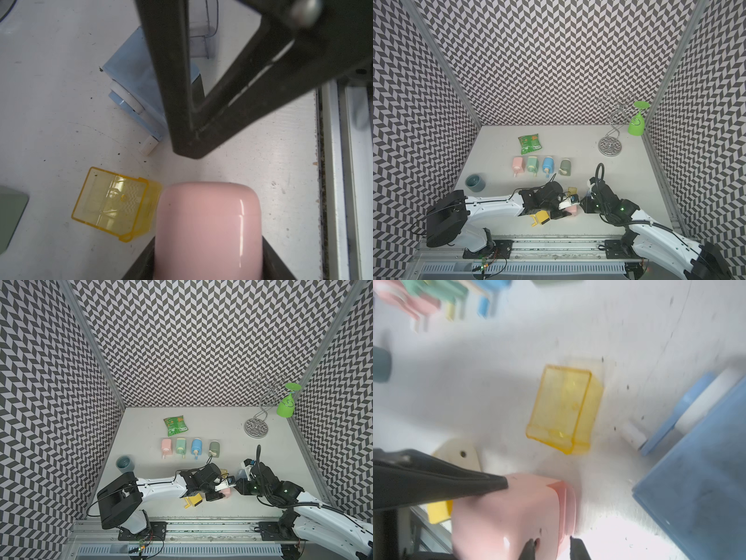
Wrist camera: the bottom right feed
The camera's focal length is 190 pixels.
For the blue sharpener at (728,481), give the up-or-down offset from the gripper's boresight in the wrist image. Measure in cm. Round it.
4 up
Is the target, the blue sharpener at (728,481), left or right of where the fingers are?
right
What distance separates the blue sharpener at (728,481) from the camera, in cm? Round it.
8
